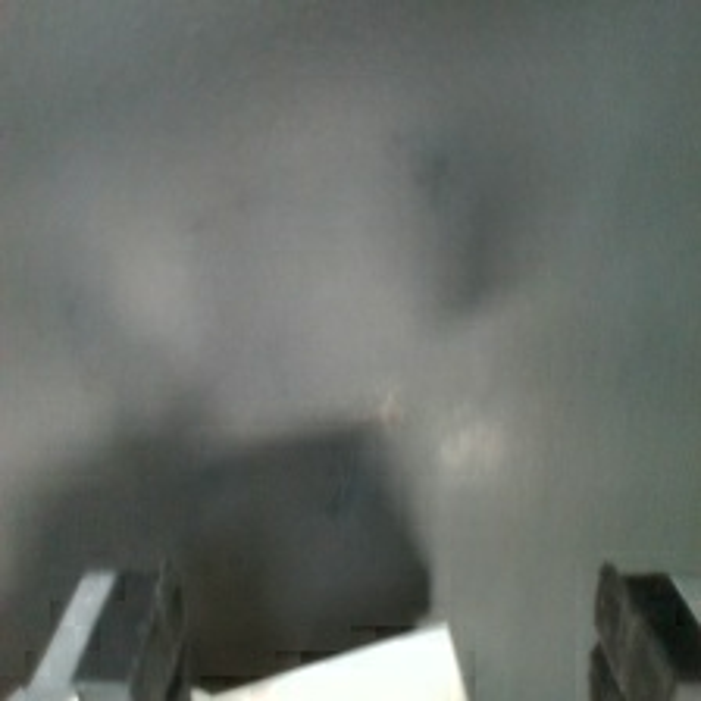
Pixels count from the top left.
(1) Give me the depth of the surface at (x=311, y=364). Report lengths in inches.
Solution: 4.0
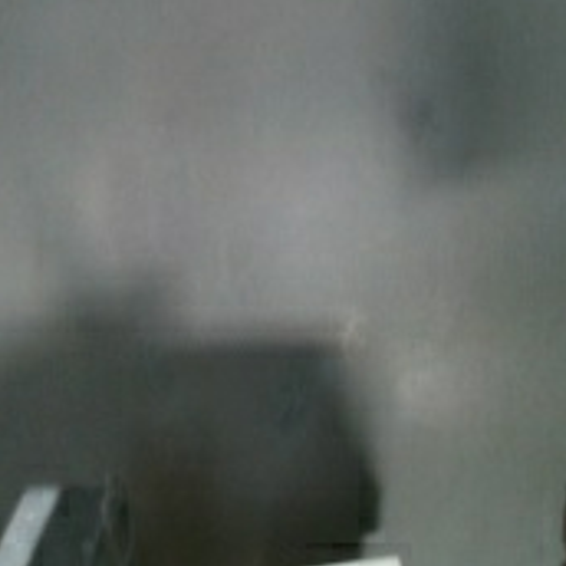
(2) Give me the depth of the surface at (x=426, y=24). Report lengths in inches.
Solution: 3.6
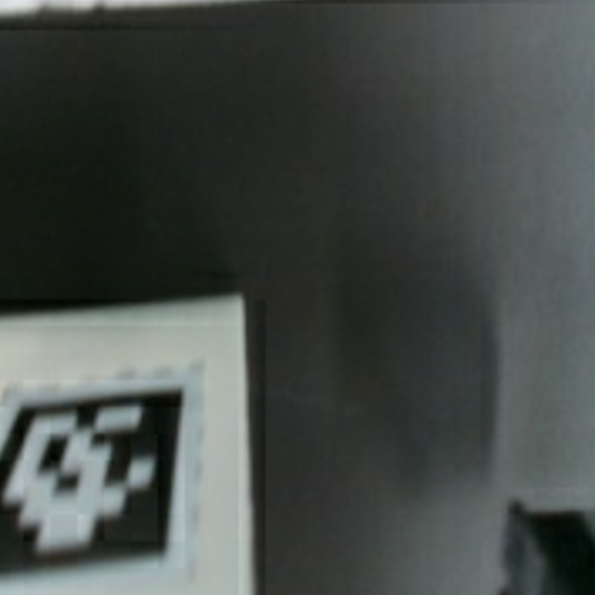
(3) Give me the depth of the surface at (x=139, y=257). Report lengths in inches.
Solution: 3.3
